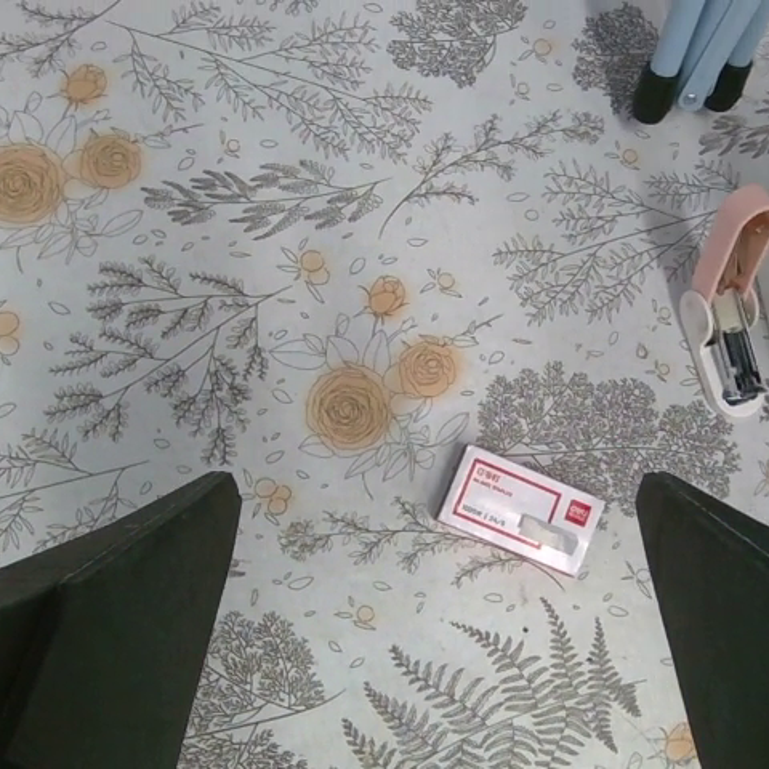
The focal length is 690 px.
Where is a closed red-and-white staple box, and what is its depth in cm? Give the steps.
Position in the image: (521, 511)
Endpoints: (450, 481), (590, 541)
Size in pixels = sqrt((590 - 450)**2 + (541 - 481)**2) = 152 px
Actual size ~ 6.9 cm
Distance = focal length * actual size / size in pixels = 690 * 6.9 / 152 = 31.3 cm
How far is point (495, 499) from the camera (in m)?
0.31
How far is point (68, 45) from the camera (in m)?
0.32
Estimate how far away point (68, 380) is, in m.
0.30
